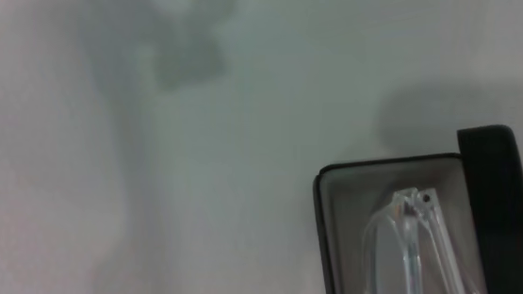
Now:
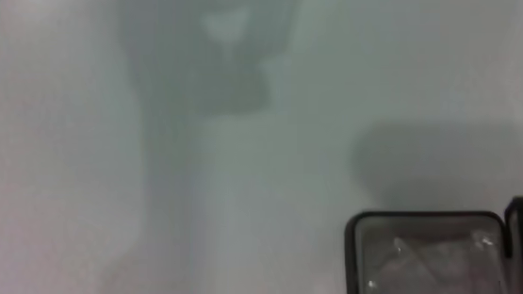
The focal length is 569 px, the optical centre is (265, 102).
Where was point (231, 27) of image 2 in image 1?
[177, 0]
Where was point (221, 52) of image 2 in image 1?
[171, 26]
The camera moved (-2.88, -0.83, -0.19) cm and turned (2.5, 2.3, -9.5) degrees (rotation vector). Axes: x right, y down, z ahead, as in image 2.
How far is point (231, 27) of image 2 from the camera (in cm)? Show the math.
Match in image 1: (177, 0)
Lens distortion: small
With the camera's turn undone = (177, 0) rotated by (-2.5, -2.3, 9.5) degrees = (170, 10)
Disparity in x = 170 − 231 = -61 px
Pixels from centre = 170 − 265 = -95 px
Depth = (focal length × move right − pixels from centre × move ahead) / disparity = (569 × (-2.88) − (-95) × (-0.19)) / (-61) = (-1638.72 − 18.05) / (-61) = -1656.77 / (-61) = 27.2 cm
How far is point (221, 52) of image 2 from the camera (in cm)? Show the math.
Match in image 1: (171, 26)
Lens distortion: small
With the camera's turn undone = (171, 26) rotated by (-2.5, -2.3, 9.5) degrees = (160, 34)
Disparity in x = 160 − 221 = -61 px
Pixels from centre = 160 − 265 = -105 px
Depth = (focal length × move right − pixels from centre × move ahead) / disparity = (569 × (-2.88) − (-105) × (-0.19)) / (-61) = (-1638.72 − 19.95) / (-61) = -1658.67 / (-61) = 27.2 cm
